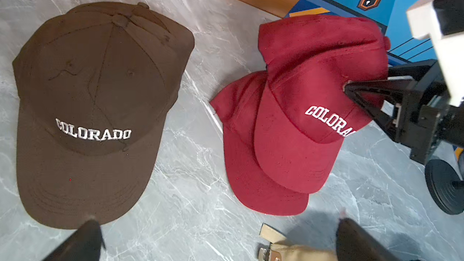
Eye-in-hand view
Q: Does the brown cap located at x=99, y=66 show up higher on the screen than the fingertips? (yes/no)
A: Yes.
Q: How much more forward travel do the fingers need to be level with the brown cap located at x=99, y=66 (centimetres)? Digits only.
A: 16.2
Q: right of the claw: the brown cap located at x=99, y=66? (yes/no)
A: No.
